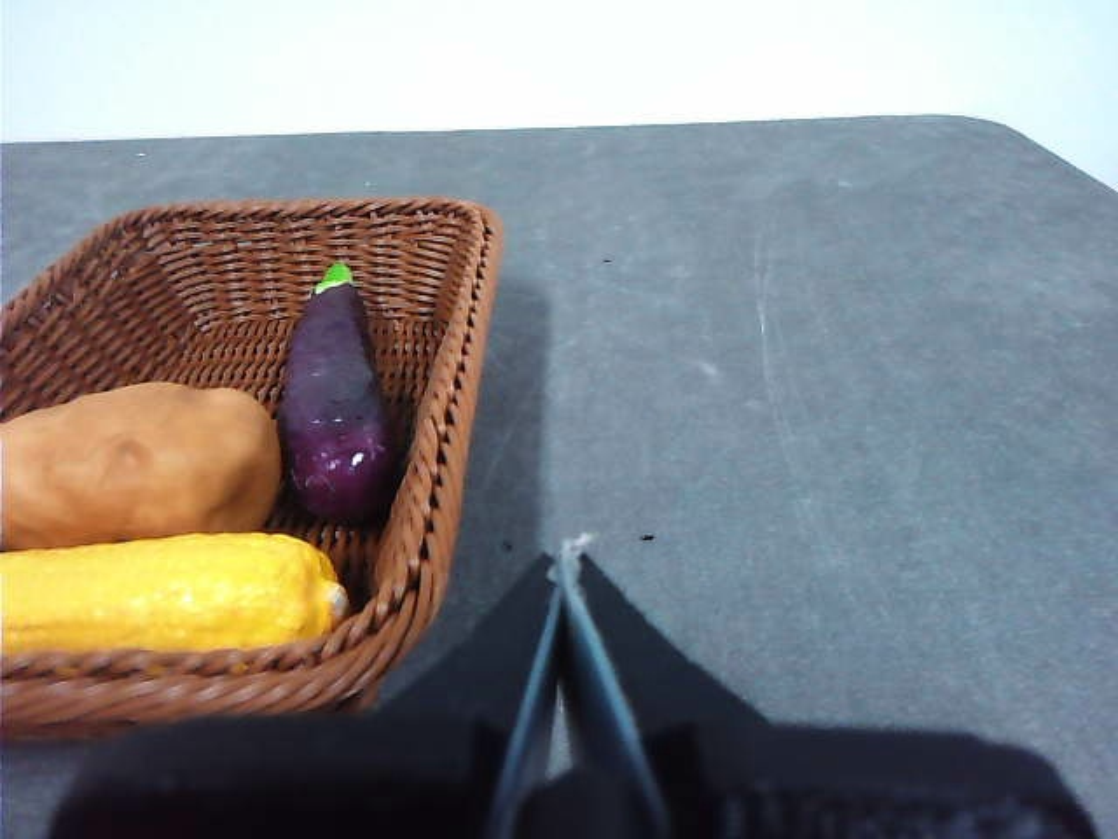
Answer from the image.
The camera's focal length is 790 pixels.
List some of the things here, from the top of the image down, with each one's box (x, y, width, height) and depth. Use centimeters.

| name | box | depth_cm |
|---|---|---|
| brown wicker basket | [0, 198, 501, 538] | 39.7 |
| purple eggplant | [278, 262, 120, 262] | 25.8 |
| brown sweet potato | [0, 383, 281, 166] | 22.8 |
| yellow corn cob | [0, 533, 346, 121] | 20.8 |

